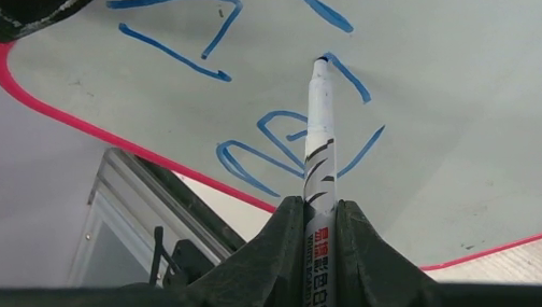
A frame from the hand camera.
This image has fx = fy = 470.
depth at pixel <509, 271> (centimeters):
31.4
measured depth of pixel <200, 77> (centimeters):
17.5
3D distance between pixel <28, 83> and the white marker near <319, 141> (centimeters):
11.0
